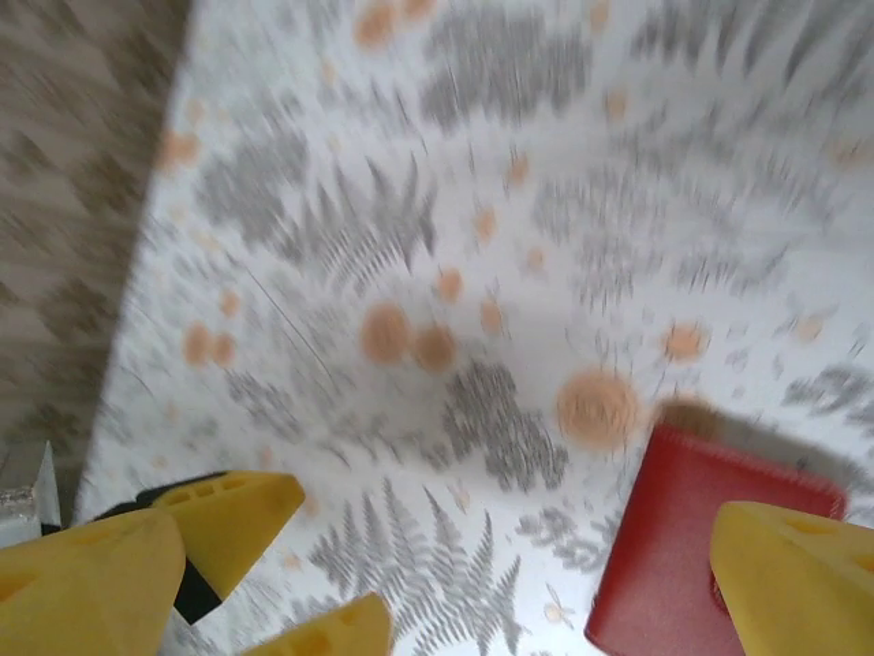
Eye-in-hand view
The tool-frame vertical offset from the gripper line to the red card holder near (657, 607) comes out to 5.2 in down.
I need to move sideways to line up with the red card holder, and the move is 3.6 in to the right.
Measured along the approach axis, the fingertips are short of the red card holder by 3.3 in.
